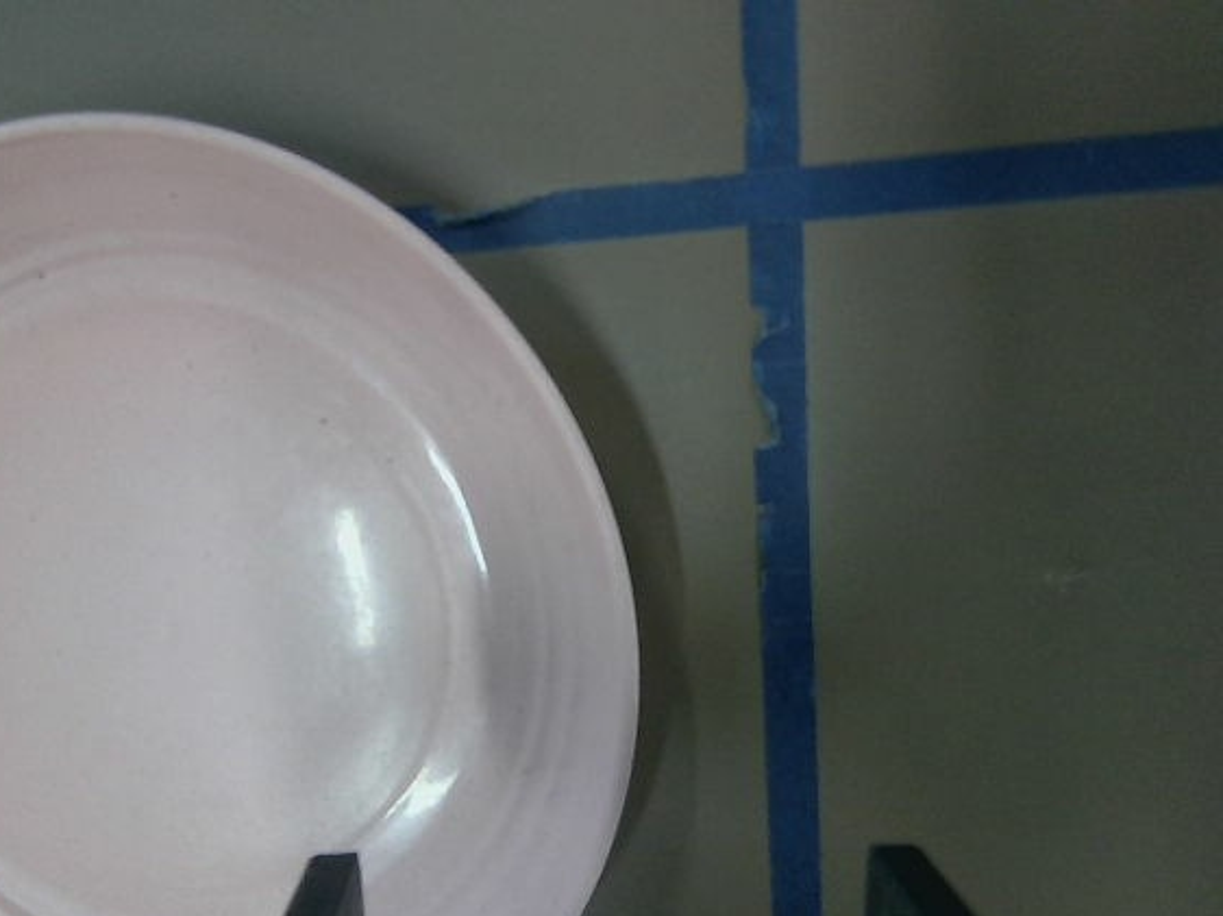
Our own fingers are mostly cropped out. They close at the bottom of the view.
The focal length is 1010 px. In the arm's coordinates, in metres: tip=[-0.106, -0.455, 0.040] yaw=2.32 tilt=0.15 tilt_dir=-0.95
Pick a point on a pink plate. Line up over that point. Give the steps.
Pink plate: pixel (233, 577)
Spot straight below the gripper: (623, 820)
Gap right in the image ≈ -0.081 m
Gap up in the image ≈ 0.044 m
Image right, in the arm's axes = (cos(yaw), sin(yaw)) = (cos(2.32), sin(2.32)) = (-0.681, 0.732)
Image up, in the arm's axes = (-sin(yaw), cos(yaw)) = (-0.732, -0.681)
Move = gap right × image right + gap up × image up = -0.081 × (-0.681, 0.732) + 0.044 × (-0.732, -0.681) = (0.023, -0.089) m
Goal = tip + move = (-0.106, -0.455) + (0.023, -0.089) = (-0.083, -0.544) m
Length of the move = √(0.023² + (-0.089)²) = 0.092 m
Lined up before the move (within 0.02 m)? 0.092 ≥ 0.02, so no
